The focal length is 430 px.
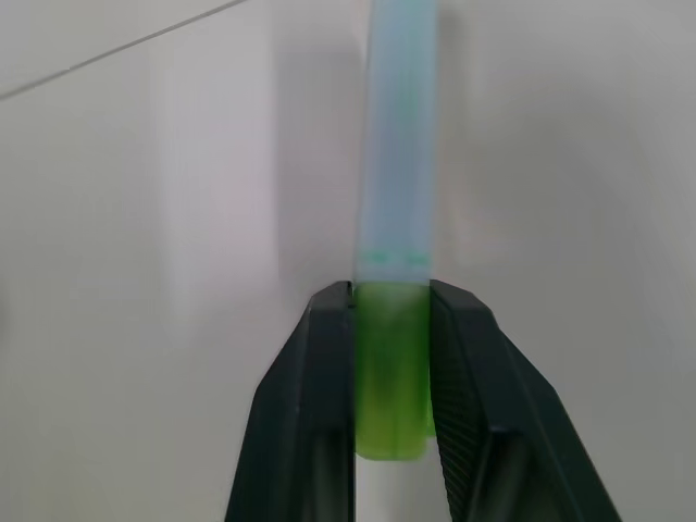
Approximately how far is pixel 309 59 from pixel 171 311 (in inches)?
3.62

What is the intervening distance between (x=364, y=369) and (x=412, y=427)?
0.048ft

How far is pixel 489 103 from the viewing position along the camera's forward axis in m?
0.120

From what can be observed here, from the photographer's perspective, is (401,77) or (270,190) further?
(270,190)

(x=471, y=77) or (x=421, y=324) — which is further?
(x=471, y=77)

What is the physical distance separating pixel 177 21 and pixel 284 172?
0.084 m

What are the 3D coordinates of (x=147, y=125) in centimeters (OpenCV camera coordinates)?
(-6.7, -4.7, 14.7)

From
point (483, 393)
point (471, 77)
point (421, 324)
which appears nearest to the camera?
point (483, 393)

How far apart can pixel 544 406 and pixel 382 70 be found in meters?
0.073

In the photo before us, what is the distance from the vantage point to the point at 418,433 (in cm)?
8.3

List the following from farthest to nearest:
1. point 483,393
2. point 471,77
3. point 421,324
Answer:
1. point 471,77
2. point 421,324
3. point 483,393

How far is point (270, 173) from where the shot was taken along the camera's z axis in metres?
0.132

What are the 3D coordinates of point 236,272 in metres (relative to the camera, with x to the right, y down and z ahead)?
(-0.031, 0.003, 0.126)

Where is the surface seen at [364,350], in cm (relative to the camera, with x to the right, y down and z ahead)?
(0.4, 1.7, 8.3)

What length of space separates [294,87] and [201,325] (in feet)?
0.264

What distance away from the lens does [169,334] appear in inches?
4.81

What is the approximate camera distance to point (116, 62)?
160mm

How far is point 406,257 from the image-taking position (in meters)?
0.084

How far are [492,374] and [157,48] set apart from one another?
0.163 metres

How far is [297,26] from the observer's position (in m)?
0.148

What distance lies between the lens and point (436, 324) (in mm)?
80

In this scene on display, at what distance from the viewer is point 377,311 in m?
0.083

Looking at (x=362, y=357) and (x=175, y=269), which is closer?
(x=362, y=357)
